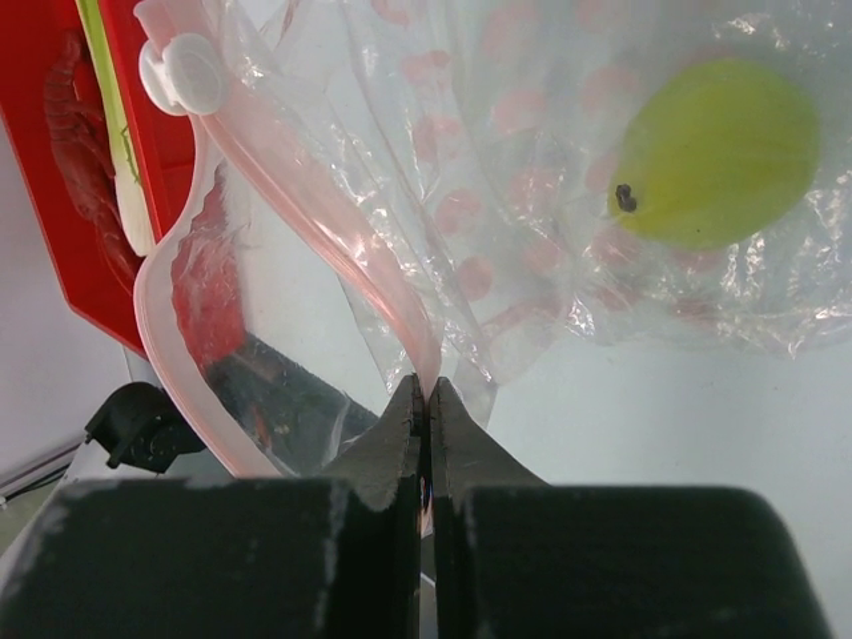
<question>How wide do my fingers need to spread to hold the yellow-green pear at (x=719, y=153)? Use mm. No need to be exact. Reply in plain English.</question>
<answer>The span of the yellow-green pear at (x=719, y=153) from edge to edge is 88 mm.</answer>
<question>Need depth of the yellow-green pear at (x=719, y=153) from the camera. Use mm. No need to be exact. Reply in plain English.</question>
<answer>The yellow-green pear at (x=719, y=153) is at a depth of 250 mm.</answer>
